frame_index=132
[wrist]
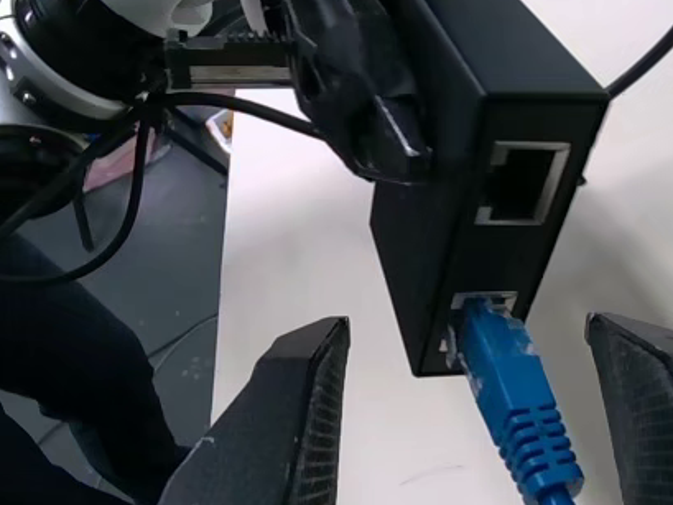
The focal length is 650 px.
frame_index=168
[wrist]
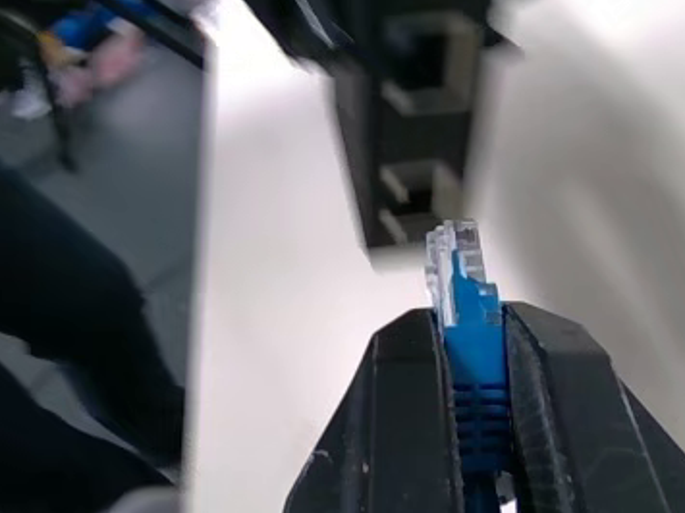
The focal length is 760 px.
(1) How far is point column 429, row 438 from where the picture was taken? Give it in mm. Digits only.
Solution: 67
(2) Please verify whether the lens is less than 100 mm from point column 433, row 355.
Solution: yes
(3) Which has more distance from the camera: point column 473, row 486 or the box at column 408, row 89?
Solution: box at column 408, row 89
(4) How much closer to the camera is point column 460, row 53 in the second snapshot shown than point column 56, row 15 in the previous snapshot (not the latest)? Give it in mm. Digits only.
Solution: 137
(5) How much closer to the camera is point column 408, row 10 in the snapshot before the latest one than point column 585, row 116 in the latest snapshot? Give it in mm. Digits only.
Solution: 143
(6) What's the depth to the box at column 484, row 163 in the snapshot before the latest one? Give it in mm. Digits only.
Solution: 100
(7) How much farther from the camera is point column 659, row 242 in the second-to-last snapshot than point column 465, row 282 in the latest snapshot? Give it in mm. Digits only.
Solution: 143
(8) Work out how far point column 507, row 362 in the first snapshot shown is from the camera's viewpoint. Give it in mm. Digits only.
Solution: 106
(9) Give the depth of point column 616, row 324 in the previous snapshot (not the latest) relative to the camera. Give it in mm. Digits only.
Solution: 92
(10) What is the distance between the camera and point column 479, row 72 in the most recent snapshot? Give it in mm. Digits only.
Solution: 111
